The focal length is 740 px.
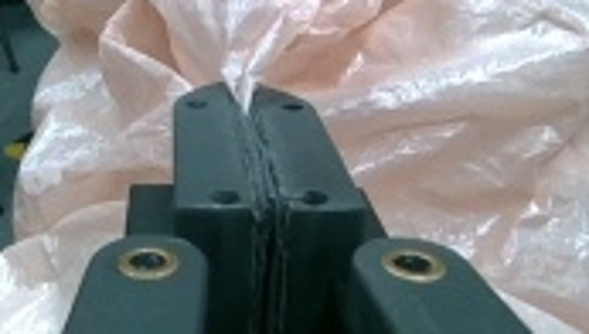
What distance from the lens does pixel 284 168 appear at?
9.2 centimetres

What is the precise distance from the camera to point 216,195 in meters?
0.087

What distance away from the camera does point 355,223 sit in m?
0.085

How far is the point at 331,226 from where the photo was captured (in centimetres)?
8.5

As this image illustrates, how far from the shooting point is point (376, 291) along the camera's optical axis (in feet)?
0.242

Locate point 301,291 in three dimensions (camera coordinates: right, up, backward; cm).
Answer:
(0.0, -1.4, -8.7)

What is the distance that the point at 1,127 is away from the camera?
210.2cm

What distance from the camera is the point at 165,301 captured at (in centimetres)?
6.9

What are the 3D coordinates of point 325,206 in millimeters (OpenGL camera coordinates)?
(3, -4, -85)

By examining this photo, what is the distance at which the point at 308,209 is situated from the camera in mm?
84
